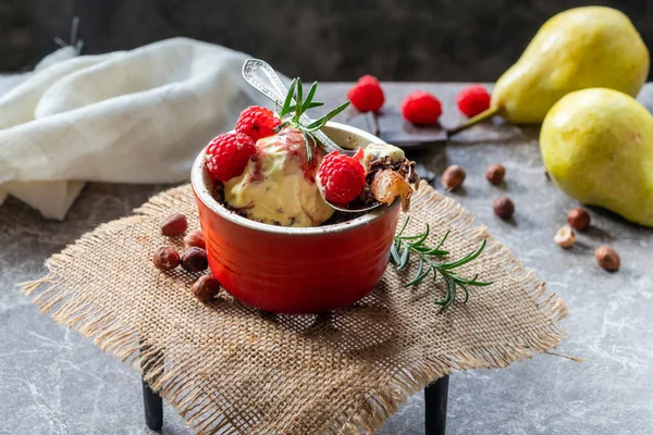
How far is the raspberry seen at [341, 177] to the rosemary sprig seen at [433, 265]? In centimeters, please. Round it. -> About 8 centimeters.
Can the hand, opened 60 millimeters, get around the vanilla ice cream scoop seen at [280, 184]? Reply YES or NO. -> YES
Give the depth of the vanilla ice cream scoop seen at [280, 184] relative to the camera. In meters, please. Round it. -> 0.53 meters or so.
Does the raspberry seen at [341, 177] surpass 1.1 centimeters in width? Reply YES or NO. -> YES
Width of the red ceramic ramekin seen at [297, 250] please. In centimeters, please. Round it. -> Maybe 8 centimeters.
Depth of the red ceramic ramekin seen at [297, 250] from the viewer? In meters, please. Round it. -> Looks like 0.52 meters.
